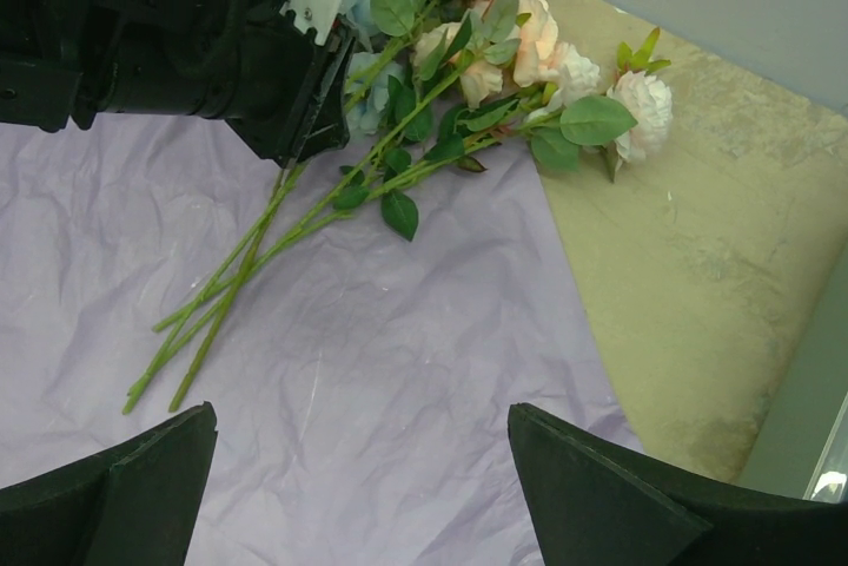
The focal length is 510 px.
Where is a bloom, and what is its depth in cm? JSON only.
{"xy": [640, 91], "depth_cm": 36.7}
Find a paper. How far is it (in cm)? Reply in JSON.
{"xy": [392, 336], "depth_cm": 40.1}
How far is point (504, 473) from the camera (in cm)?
36.7
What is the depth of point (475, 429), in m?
0.378
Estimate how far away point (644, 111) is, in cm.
36.6
